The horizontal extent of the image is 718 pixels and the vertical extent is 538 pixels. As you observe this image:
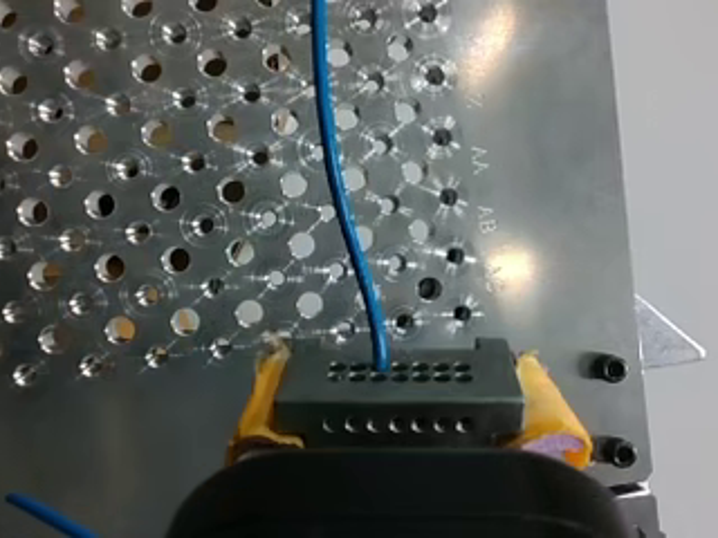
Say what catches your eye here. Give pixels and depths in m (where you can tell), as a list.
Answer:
- black connector (398, 393): 0.108 m
- desk (79, 169): 0.215 m
- blue cable (344, 202)

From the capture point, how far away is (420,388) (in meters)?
0.109

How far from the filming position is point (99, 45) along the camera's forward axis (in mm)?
215

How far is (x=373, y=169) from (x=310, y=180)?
0.021 m

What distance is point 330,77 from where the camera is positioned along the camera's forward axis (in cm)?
22.0

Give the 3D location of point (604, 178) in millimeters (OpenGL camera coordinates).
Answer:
(84, 31, -230)

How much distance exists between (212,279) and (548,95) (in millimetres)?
127

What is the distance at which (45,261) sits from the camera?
215 mm

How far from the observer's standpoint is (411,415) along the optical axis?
106mm

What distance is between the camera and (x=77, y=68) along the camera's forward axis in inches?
8.42

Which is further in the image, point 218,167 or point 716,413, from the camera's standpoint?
point 716,413

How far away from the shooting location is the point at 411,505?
0.240ft

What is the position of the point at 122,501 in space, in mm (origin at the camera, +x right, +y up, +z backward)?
(-76, -75, -219)

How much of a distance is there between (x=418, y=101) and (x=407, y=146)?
0.050ft

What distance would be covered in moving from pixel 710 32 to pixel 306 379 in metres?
0.215

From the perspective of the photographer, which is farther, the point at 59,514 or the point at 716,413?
the point at 716,413

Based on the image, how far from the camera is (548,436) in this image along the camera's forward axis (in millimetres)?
108

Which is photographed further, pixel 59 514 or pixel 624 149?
pixel 624 149
